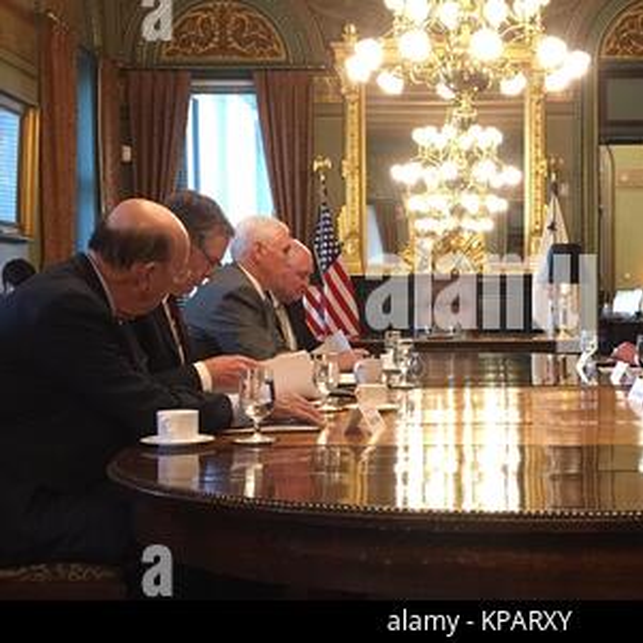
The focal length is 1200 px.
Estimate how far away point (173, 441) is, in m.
2.496
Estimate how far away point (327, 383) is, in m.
3.146
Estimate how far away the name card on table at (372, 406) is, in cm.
309.4
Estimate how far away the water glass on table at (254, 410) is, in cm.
257.2
